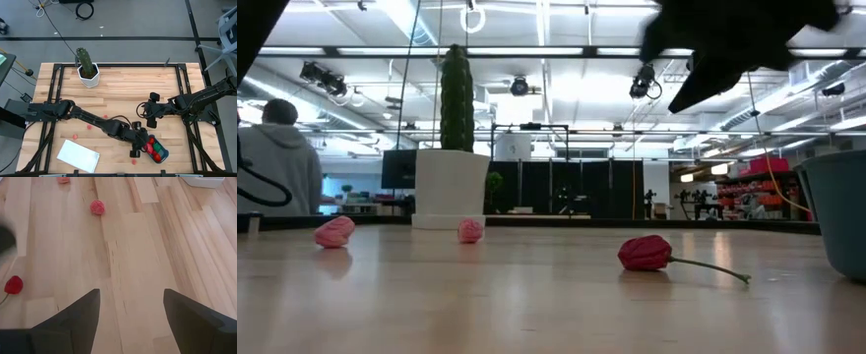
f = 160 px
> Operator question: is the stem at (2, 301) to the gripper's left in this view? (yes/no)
Yes.
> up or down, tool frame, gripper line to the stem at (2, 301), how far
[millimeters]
80 down
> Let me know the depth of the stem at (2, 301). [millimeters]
241
